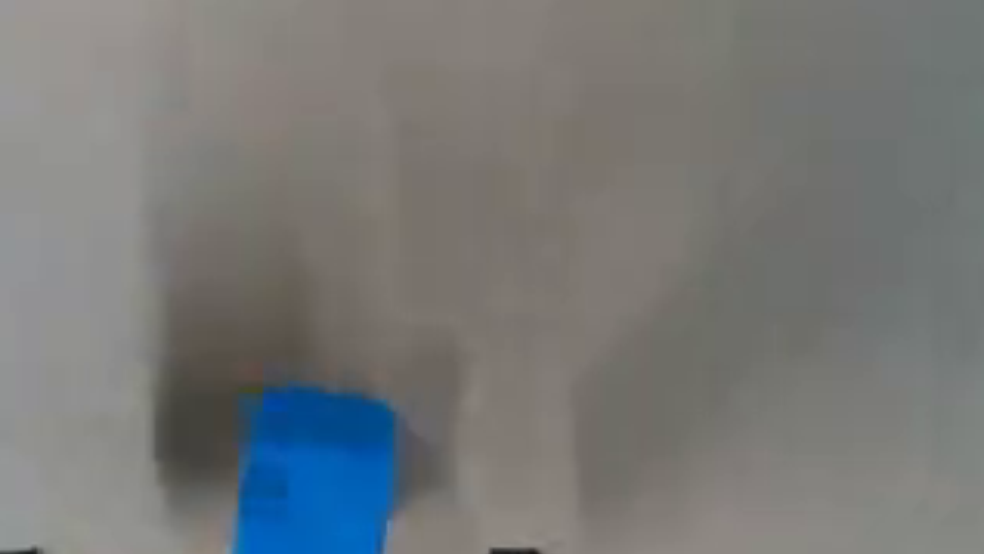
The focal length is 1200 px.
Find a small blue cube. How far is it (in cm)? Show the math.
Location: (320, 456)
Edges: (243, 481), (394, 497)
Span in pixels = sqrt((394 - 243)**2 + (497 - 481)**2) = 152 px
Physical span ~ 1.9 cm
Distance = focal length * physical span / span in pixels = 1200 * 1.9 / 152 = 15.0 cm
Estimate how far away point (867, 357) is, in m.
0.172
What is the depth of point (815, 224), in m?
0.168
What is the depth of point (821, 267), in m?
0.169
